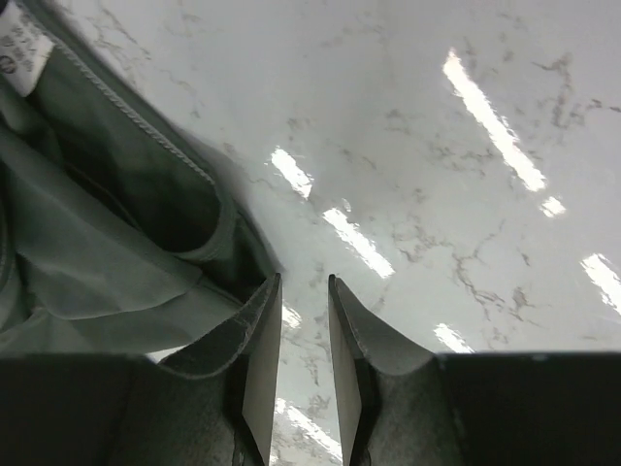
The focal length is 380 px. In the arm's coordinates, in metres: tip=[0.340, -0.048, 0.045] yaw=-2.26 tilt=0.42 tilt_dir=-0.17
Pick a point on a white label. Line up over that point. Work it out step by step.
White label: pixel (26, 48)
Spot straight below the gripper: (320, 242)
Offset right in the picture ≈ -0.123 m
Offset up in the picture ≈ 0.083 m
Picture right, in the arm's axes = (cos(yaw), sin(yaw)) = (cos(-2.26), sin(-2.26)) = (-0.636, -0.772)
Picture up, in the arm's axes = (-sin(yaw), cos(yaw)) = (0.772, -0.636)
Move = offset right × picture right + offset up × picture up = -0.123 × (-0.636, -0.772) + 0.083 × (0.772, -0.636) = (0.142, 0.042) m
Goal = tip + move = (0.340, -0.048) + (0.142, 0.042) = (0.482, -0.006) m
Length of the move = √(0.142² + 0.042²) = 0.148 m
Lined up before the move (within 0.02 m)? 0.148 ≥ 0.02, so no
